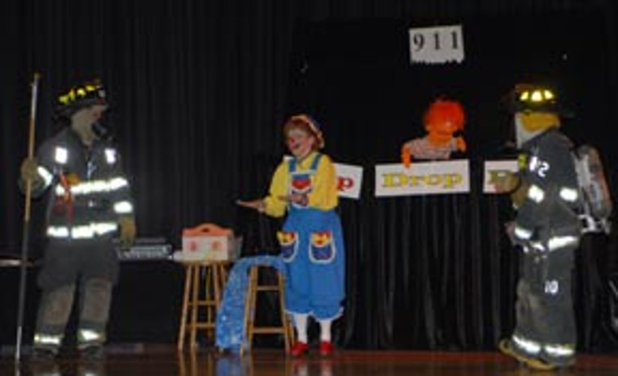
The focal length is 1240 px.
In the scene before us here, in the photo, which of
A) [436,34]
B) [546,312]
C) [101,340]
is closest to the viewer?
[546,312]

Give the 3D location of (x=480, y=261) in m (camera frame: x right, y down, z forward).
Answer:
(1.02, 0.43, 7.35)

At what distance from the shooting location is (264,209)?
7.14m

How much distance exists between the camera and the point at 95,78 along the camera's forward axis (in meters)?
9.02

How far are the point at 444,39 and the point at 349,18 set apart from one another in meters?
0.87

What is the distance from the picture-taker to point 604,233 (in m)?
6.77

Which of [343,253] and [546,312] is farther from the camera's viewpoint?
[343,253]

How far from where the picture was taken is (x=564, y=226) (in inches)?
225

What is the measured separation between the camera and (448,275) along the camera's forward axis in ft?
24.2

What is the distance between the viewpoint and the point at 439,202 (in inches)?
292

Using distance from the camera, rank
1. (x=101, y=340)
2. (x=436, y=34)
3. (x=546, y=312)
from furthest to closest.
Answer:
(x=436, y=34) > (x=101, y=340) > (x=546, y=312)

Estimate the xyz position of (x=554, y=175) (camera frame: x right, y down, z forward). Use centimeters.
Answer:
(114, -6, 575)

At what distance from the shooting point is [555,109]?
19.5 feet

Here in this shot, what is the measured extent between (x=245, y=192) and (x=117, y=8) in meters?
1.73

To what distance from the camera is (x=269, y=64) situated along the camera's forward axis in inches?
346

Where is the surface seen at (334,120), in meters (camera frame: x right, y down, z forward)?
(0.16, -0.43, 7.86)

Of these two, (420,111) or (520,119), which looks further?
(420,111)

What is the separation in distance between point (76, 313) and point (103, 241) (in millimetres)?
1555

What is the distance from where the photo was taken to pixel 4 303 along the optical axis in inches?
320

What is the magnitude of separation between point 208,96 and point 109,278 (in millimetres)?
2400

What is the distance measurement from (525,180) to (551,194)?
0.18 m

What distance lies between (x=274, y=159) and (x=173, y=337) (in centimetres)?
149

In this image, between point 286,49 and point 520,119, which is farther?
point 286,49
